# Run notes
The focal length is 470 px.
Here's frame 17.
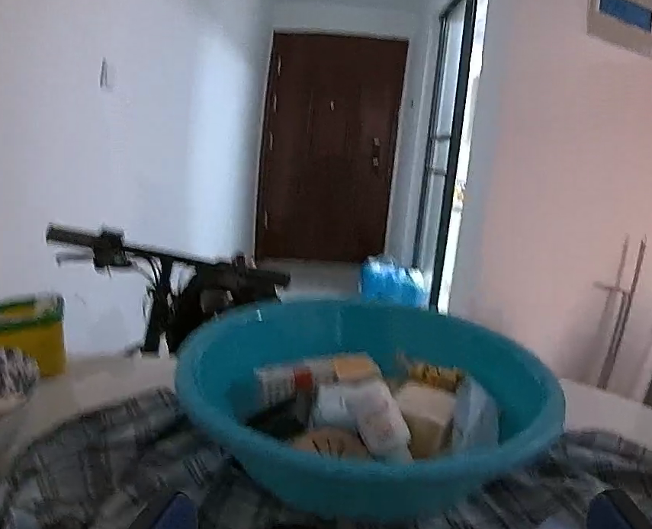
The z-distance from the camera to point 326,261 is 14 feet.
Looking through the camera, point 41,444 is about 1 foot away.
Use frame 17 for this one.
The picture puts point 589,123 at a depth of 5 feet.
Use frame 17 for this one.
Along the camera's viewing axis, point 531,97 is 5 feet out.
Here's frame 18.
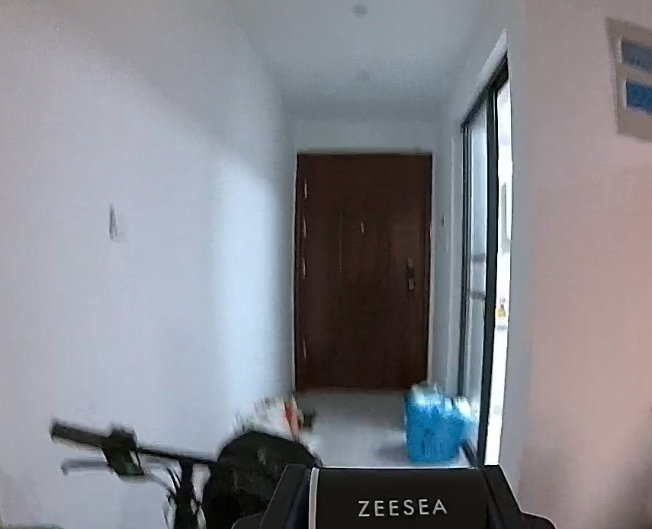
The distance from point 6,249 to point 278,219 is 9 feet.
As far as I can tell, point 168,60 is 5 feet from the camera.
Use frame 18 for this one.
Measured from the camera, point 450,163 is 11 feet away.
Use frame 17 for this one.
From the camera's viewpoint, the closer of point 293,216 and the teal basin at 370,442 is the teal basin at 370,442.
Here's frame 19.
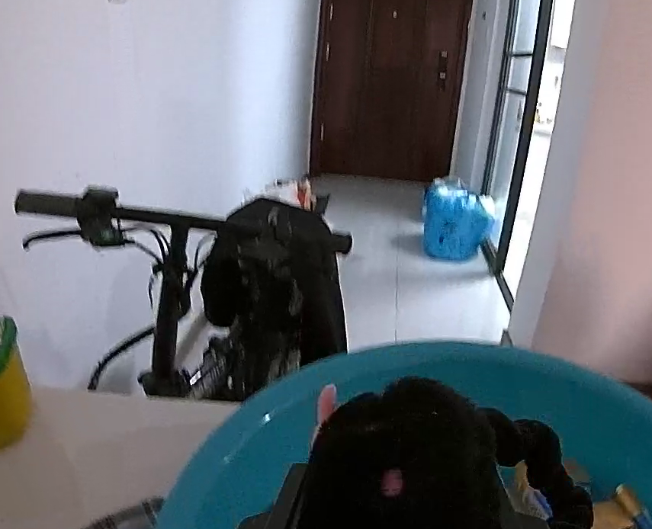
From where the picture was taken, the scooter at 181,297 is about 2 feet away.
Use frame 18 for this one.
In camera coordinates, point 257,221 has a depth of 10 feet.
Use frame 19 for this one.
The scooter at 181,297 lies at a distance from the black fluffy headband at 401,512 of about 2 feet.
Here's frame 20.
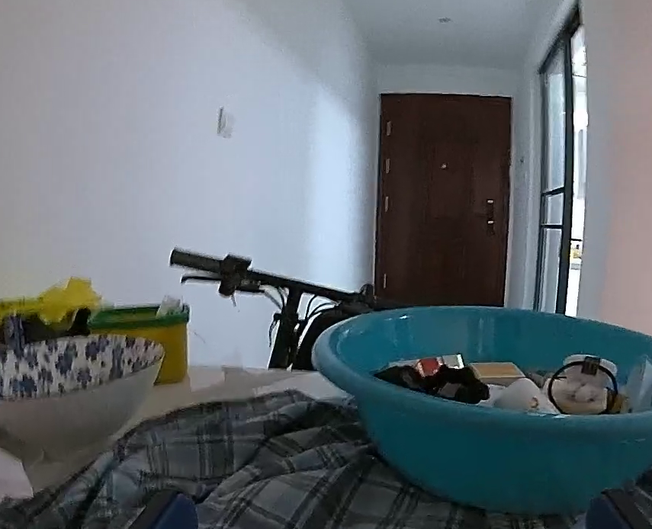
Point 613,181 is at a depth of 5 feet.
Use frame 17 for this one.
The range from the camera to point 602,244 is 5 feet.
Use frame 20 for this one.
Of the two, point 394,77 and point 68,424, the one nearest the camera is point 68,424.
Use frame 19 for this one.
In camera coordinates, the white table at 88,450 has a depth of 1 foot.
